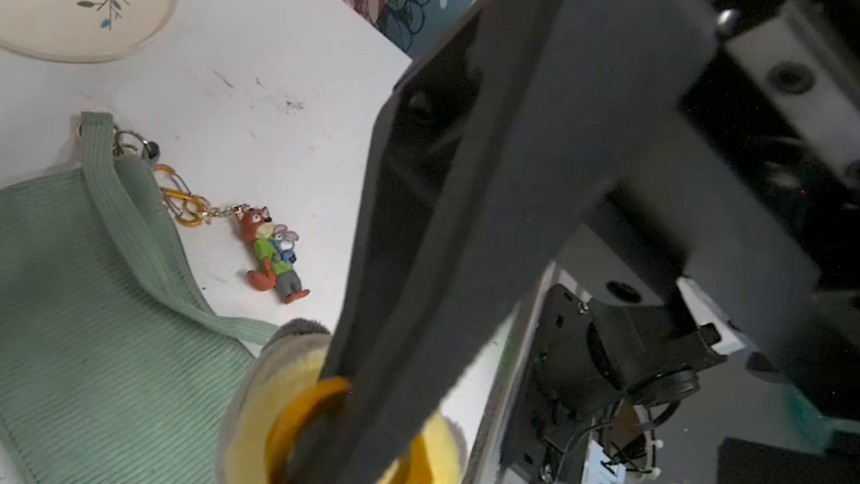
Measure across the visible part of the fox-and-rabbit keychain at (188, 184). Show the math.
True size ≈ 17.7 cm
Edges: (124, 129), (301, 283)
Size in the image = √((301 − 124)² + (283 − 129)²) = 235 px
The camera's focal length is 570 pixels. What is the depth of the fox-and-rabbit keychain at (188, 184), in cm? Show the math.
Depth = focal length × true size ÷ size in the image = 570 × 17.7 ÷ 235 = 42.9 cm
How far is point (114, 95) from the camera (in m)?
0.45
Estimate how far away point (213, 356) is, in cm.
36.1
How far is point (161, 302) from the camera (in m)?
0.36
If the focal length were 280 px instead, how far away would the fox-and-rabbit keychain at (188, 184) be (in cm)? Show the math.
Depth = focal length × true size ÷ size in the image = 280 × 17.7 ÷ 235 = 21.1 cm
